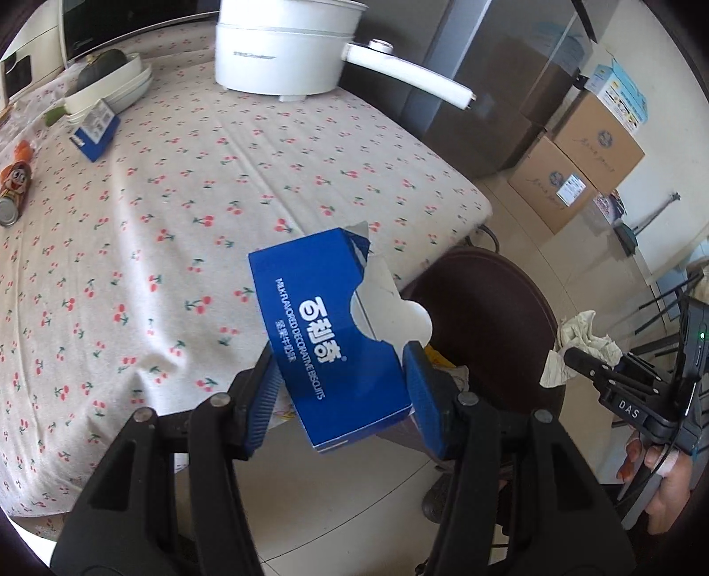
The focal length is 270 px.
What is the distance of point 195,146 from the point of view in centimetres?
24.5

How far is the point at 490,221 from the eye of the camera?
0.792m

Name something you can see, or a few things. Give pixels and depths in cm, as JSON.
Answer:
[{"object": "blue biscuit box", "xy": [330, 341], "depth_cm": 10.8}, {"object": "white pot", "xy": [288, 49], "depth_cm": 26.0}, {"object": "brown bin", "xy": [496, 310], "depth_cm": 35.4}, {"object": "counter", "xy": [177, 213], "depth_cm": 19.4}]

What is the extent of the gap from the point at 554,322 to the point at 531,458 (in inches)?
12.90

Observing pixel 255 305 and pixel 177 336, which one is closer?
pixel 177 336

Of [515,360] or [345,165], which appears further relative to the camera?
[515,360]

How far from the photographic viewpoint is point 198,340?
14.8 centimetres

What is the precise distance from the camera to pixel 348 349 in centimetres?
10.7

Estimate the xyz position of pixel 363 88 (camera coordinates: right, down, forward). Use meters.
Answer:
(0.047, -0.441, 0.519)

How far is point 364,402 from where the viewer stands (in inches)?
3.93

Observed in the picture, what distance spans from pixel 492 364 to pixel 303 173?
395 millimetres

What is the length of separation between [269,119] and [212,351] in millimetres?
294

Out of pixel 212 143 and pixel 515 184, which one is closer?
pixel 212 143

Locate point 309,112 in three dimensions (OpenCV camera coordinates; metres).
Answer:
(-0.047, -0.234, 0.331)

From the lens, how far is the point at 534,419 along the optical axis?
0.198 ft

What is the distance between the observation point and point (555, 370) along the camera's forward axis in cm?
19.7

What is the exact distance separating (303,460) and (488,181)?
3.584ft

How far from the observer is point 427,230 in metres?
0.248
